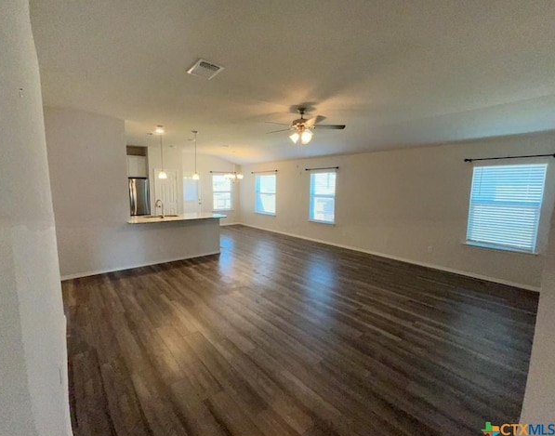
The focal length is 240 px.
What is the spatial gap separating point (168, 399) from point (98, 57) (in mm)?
2793

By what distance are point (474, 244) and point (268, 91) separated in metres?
4.40

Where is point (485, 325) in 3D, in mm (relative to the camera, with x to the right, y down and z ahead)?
(2393, 1242, 2851)

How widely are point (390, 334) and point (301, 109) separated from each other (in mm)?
2917

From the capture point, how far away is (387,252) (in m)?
5.66

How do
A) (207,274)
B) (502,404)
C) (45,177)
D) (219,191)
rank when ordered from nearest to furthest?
(45,177) < (502,404) < (207,274) < (219,191)

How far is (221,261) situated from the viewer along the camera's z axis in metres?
5.00

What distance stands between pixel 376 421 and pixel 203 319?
6.30ft

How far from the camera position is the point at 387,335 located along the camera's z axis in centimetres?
260

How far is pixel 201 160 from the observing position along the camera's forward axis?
8583 millimetres

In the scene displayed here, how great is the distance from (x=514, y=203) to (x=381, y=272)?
7.72ft

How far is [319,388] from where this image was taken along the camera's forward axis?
6.18 feet

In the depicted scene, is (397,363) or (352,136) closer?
(397,363)

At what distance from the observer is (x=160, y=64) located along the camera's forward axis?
2148mm

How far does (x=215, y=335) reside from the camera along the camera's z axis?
250 centimetres

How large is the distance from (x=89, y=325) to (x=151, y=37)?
2835 millimetres

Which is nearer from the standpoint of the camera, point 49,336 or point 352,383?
point 49,336

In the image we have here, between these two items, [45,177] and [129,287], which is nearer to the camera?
[45,177]

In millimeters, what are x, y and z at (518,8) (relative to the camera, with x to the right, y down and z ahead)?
(1416, -1233, 1466)

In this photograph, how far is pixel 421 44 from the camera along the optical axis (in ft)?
5.96

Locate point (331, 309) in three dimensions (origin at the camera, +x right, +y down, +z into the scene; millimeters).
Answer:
(684, 1168, 3126)

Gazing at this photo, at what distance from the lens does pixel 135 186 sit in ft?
22.1

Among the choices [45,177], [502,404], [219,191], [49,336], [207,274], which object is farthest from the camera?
[219,191]
